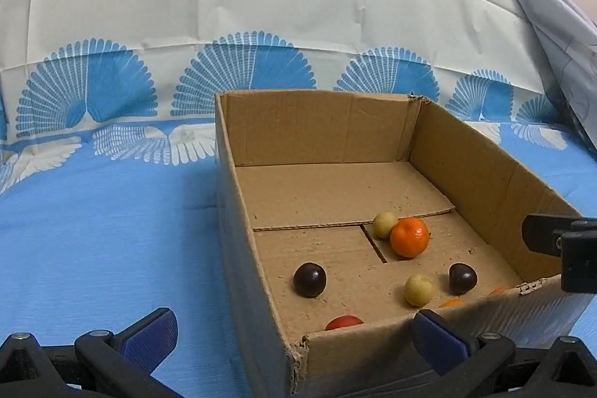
The small yellow fruit at column 419, row 289 stays put while the cardboard box at column 311, row 163 is moved to it. Is that move closer to the camera or farther from the camera?

closer

Answer down or up: on screen, which way is the small yellow fruit at column 419, row 289 from the cardboard box at column 311, row 163?

down

Someone wants to drag the small yellow fruit at column 419, row 289 to the cardboard box at column 311, row 163. Do they drag it right or left in the picture?

left

